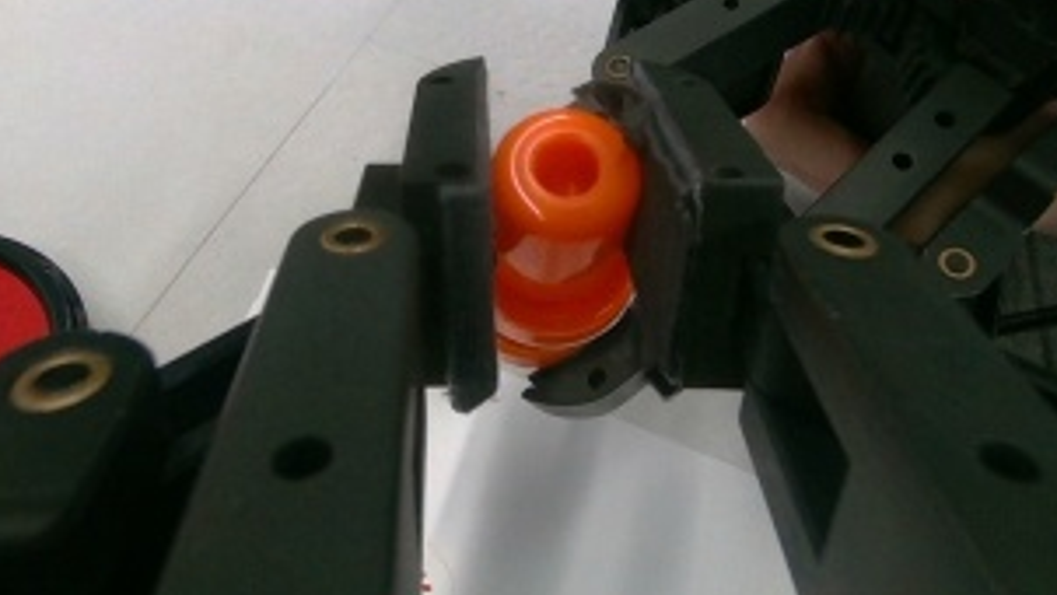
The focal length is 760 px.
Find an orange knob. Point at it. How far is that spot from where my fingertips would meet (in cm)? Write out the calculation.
Where the fingertips would meet: pixel (537, 166), depth: about 10.8 cm
Orange knob: pixel (568, 183), depth: about 10.1 cm
Forward = object depth - fingertip depth = 10.1 - 10.8 = -0.7 cm
Right of the fingertips: about 0.4 cm
Down from the fingertips: about 0.2 cm
Distance = sqrt(forward^2 + right^2 + down^2) = sqrt((-0.7)^2 + 0.4^2 + 0.2^2) = 0.8 cm
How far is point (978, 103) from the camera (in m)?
0.119
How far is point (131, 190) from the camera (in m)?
0.199
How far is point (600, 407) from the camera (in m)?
0.120
